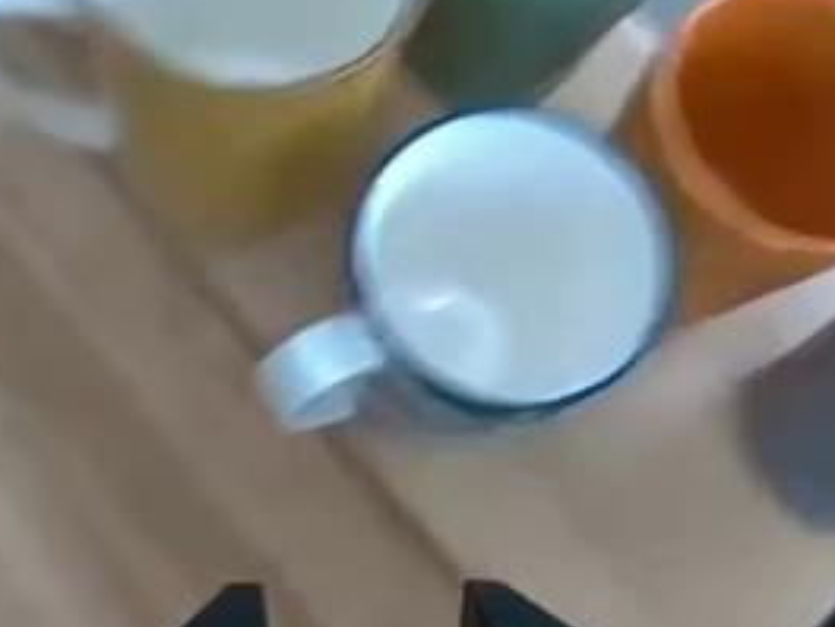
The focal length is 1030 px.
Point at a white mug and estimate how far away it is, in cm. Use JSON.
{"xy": [491, 267], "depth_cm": 32.8}
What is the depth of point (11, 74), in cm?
30.0
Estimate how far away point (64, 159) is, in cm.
41.8
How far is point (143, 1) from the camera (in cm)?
26.0
